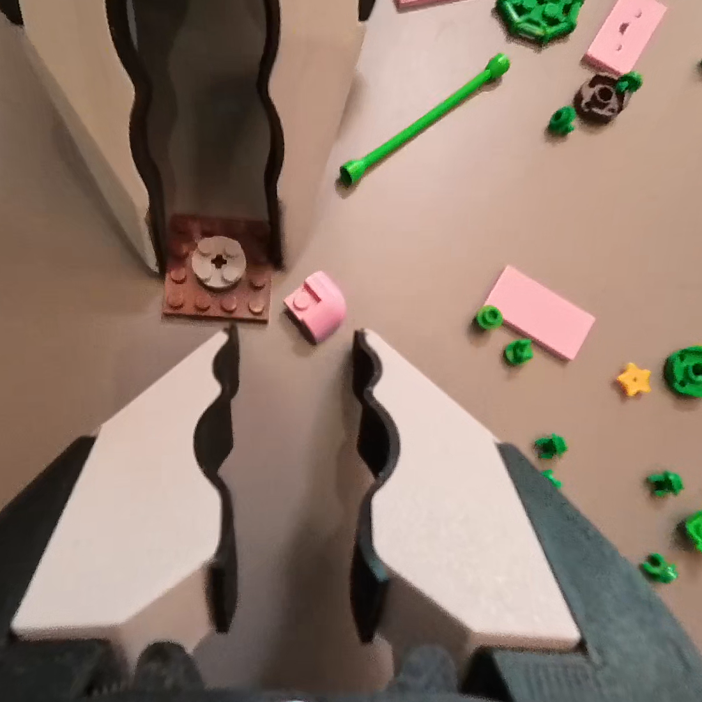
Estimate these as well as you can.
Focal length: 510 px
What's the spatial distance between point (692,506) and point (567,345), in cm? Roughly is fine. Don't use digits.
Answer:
six centimetres
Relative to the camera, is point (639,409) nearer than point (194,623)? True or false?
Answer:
false
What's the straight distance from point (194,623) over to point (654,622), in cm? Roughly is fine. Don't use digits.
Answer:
six centimetres
